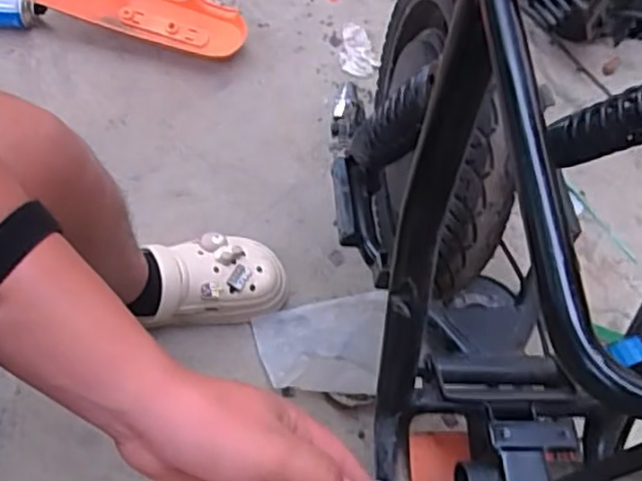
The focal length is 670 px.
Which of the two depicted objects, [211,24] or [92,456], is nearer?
[92,456]

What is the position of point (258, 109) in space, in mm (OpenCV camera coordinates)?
(-103, -210, 1076)

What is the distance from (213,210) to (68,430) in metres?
0.375

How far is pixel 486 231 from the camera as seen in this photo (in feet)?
2.238

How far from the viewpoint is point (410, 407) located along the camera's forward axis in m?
0.595

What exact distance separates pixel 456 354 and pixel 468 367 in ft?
0.052

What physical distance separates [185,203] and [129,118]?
7.04 inches

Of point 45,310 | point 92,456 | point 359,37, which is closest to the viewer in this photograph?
point 45,310

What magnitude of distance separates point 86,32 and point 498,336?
0.814 metres

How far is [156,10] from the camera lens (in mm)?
1090

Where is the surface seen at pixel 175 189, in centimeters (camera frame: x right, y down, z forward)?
(-22.2, -7.7, 100.2)

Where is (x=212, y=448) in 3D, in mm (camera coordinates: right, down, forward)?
(-56, 106, 338)

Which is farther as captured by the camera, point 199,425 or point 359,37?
point 359,37

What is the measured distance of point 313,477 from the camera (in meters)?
0.351

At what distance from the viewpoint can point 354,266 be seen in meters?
0.985

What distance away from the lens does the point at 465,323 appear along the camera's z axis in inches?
26.73

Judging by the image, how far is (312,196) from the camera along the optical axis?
102.2 cm

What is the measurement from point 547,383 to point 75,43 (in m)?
0.883

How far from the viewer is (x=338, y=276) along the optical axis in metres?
0.980

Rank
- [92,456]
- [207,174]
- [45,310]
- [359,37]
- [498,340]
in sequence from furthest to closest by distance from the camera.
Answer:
1. [359,37]
2. [207,174]
3. [92,456]
4. [498,340]
5. [45,310]

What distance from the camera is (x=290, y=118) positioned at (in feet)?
3.539

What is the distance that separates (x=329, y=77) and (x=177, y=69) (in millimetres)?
249

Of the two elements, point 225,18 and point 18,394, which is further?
point 225,18
